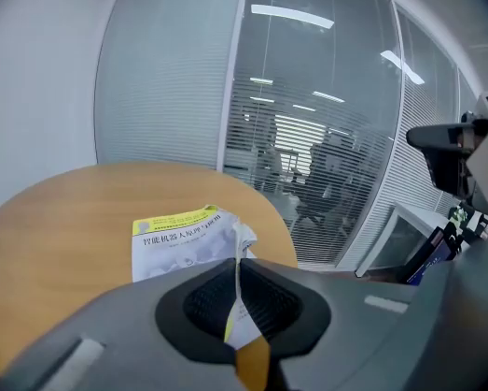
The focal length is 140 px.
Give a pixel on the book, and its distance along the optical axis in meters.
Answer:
(172, 245), 0.210 meters

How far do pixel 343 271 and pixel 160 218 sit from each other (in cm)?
154.5

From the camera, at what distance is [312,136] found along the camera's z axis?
2.319 ft

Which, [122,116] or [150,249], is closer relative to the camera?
[150,249]

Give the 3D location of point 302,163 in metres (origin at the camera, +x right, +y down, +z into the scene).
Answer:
(0.335, -0.184, 0.770)

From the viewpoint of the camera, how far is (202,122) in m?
0.708

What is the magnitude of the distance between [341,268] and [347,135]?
112.3 cm

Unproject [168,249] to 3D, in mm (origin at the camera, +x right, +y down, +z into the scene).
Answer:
(-120, 87, 201)

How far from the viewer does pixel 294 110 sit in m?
0.658

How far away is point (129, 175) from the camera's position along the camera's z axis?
1.521ft

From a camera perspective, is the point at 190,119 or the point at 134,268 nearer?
the point at 134,268

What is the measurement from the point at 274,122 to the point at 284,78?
246mm

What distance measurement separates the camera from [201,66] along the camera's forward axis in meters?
0.578

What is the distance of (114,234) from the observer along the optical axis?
0.201 metres

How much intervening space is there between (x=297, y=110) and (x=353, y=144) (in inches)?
15.90

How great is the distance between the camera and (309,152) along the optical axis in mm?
741

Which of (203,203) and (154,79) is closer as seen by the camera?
(203,203)

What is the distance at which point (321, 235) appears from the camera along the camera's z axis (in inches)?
37.99
